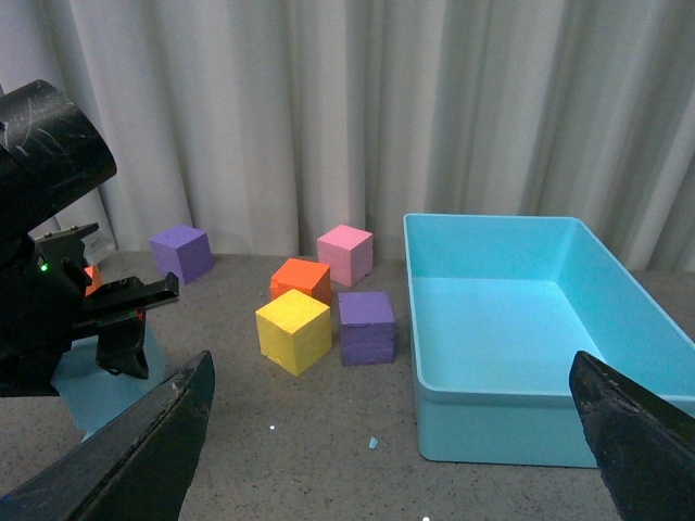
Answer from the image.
The distance of pixel (379,27) from the blue block at pixel (103,385) is about 531 millimetres.
The image puts pixel (112,231) at a depth of 729 millimetres.
Along the camera's viewing axis, pixel (652,445) is 74 millimetres out.
